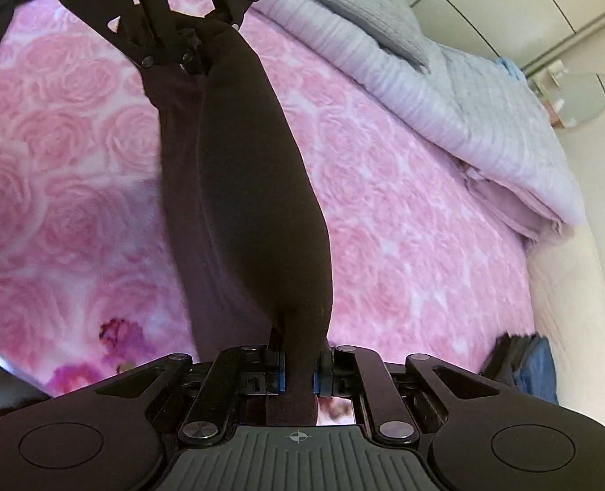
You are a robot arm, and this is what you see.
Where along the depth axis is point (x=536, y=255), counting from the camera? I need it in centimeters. 102.2
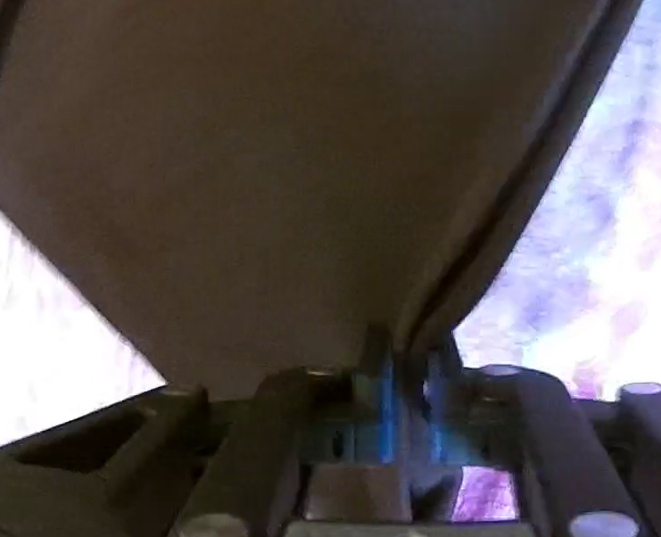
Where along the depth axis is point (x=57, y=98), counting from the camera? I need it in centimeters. 33.4
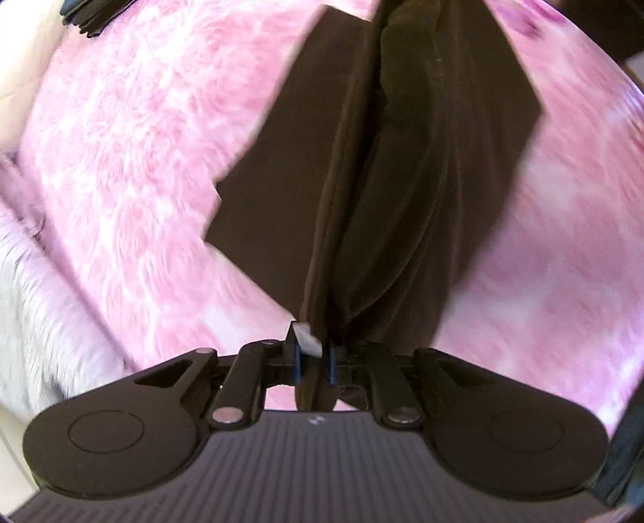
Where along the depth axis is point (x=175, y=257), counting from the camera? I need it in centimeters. 37.6
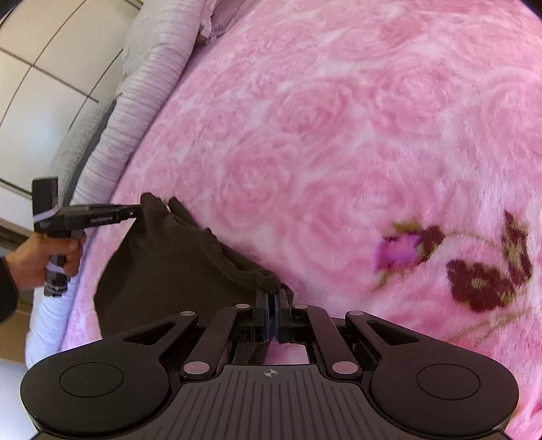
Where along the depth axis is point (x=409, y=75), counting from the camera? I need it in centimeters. 17.6
